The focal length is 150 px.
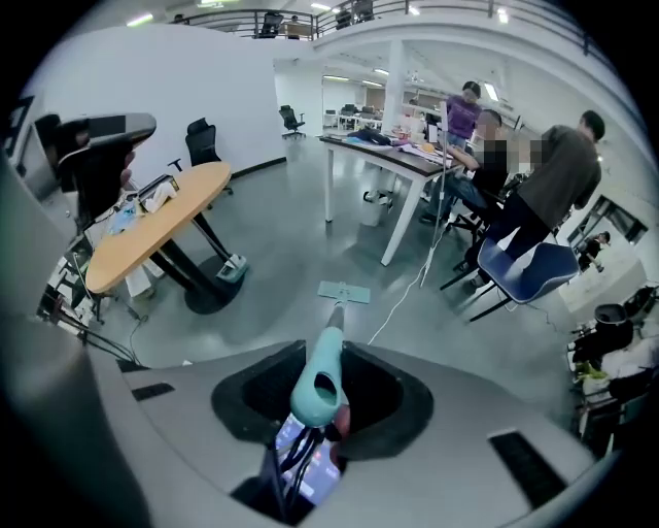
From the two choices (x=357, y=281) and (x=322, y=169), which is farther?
(x=322, y=169)

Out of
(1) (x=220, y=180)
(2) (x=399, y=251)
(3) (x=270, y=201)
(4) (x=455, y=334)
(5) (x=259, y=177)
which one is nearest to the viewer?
(1) (x=220, y=180)

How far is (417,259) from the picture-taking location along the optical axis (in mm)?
1232

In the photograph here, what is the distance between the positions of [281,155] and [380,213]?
2338 mm

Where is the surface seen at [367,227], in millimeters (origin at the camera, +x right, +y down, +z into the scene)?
(363, -357, 1462)

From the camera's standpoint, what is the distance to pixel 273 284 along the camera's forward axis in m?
1.075

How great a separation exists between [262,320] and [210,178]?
2.767 ft

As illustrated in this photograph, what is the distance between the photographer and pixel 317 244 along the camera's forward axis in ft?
4.289

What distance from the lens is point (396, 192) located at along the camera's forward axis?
6.415ft

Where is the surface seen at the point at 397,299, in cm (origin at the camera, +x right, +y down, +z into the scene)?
(47.5, 24.5, 101.5)

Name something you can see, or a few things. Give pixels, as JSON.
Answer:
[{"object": "blue chair", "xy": [530, 273]}]

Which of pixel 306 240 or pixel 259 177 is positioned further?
pixel 259 177

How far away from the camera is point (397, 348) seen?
821mm

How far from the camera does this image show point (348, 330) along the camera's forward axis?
2.912 ft

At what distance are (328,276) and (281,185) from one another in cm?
160.8

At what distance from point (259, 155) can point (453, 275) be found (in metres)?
3.174

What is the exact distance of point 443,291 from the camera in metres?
1.052

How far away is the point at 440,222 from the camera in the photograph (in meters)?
1.528
